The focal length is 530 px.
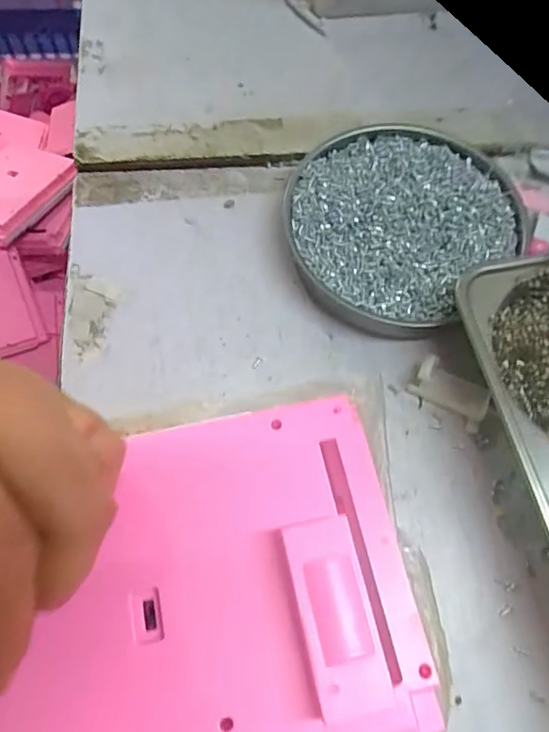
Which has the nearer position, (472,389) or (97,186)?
(472,389)

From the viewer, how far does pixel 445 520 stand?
26.1cm

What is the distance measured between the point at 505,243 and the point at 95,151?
249 mm

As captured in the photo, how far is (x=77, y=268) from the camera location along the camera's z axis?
1.007 feet

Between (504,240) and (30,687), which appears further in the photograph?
(504,240)

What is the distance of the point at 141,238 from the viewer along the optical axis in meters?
0.320

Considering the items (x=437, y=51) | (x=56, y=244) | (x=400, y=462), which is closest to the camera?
(x=400, y=462)

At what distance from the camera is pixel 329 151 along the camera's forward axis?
32.0 cm

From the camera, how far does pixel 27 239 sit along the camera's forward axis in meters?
0.695

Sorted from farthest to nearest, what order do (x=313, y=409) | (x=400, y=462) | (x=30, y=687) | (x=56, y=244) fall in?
(x=56, y=244), (x=400, y=462), (x=313, y=409), (x=30, y=687)

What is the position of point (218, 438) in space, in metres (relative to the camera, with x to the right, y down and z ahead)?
(-0.022, 0.029, 0.214)

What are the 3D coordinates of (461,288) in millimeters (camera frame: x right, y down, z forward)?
(93, -39, 263)

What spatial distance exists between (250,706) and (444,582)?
4.55 inches

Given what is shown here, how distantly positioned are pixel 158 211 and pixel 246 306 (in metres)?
0.088

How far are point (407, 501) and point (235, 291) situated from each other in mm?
146

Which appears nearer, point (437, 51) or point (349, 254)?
point (349, 254)

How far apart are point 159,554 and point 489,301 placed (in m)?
0.193

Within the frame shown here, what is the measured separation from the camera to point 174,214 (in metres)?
0.327

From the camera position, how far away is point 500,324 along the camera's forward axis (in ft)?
0.847

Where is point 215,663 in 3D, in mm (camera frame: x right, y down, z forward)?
(-20, 102, 182)

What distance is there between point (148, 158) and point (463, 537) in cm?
28.6

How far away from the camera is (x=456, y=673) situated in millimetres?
235

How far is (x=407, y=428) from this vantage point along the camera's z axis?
27.9 centimetres
